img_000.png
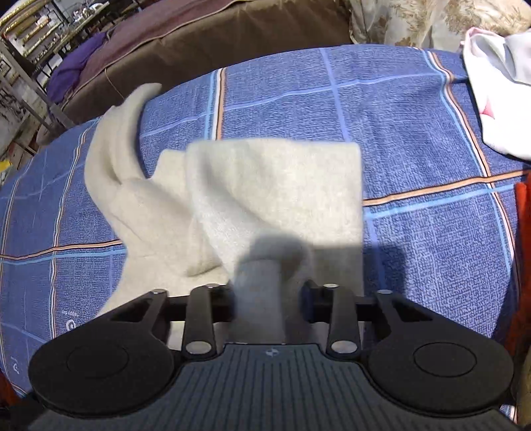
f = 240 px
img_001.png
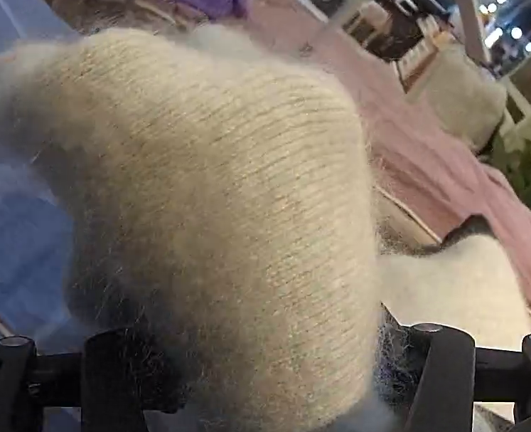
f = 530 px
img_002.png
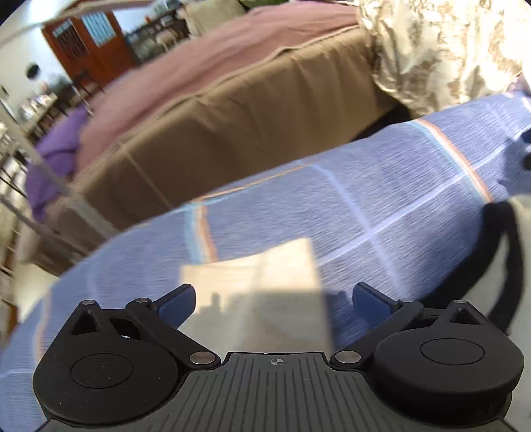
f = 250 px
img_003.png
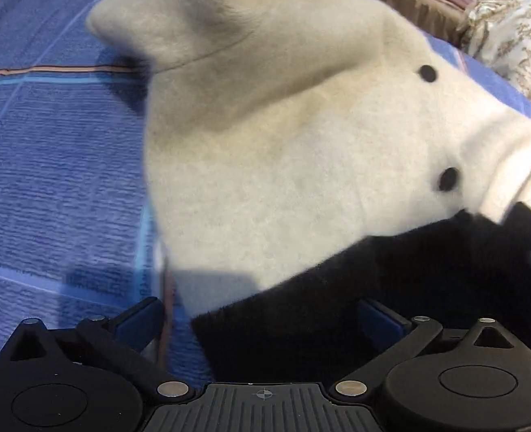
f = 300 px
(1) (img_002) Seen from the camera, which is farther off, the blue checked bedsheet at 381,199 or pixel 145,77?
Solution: pixel 145,77
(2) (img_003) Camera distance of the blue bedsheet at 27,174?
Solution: about 14.8 cm
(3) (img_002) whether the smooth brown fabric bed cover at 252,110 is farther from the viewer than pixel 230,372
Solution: yes
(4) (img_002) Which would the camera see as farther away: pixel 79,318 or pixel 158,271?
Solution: pixel 158,271
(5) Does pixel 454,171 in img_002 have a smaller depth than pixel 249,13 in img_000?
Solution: yes
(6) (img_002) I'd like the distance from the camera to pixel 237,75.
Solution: about 51.7 cm
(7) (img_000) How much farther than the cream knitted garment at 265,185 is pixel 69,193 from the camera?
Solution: about 13.9 cm
